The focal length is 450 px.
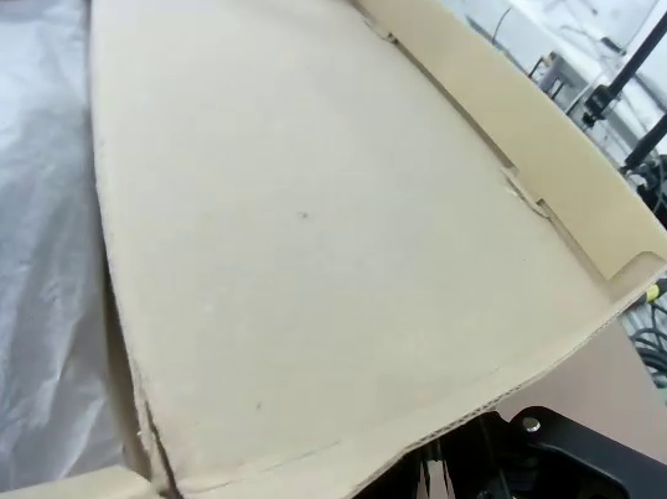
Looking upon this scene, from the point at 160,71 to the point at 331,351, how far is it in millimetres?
129

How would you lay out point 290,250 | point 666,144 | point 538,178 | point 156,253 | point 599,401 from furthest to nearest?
point 666,144
point 599,401
point 538,178
point 290,250
point 156,253

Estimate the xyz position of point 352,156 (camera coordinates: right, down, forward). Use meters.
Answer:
(0.008, -0.038, 0.180)

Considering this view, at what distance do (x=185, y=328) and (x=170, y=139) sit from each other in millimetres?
70

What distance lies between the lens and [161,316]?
0.101m

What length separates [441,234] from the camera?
0.558ft

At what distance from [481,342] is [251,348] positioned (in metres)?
0.076

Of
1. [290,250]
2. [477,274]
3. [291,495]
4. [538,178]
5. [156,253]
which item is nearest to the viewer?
[291,495]

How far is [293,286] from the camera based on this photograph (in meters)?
0.126

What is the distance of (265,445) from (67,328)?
10.4cm

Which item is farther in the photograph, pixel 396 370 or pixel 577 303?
pixel 577 303

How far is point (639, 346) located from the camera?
48.3 cm

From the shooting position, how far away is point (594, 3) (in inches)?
36.57

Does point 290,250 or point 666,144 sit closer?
point 290,250

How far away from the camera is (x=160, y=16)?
192 mm

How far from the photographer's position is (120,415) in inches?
6.41

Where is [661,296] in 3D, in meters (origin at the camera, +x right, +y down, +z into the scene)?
(0.499, 0.070, 0.557)

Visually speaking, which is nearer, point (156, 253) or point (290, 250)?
point (156, 253)

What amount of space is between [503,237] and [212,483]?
0.511 feet

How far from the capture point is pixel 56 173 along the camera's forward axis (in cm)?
16.2

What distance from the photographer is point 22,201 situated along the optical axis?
0.474 feet

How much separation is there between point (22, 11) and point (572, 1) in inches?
49.64

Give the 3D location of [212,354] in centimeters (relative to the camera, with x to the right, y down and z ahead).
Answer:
(-2.8, 2.4, 10.1)
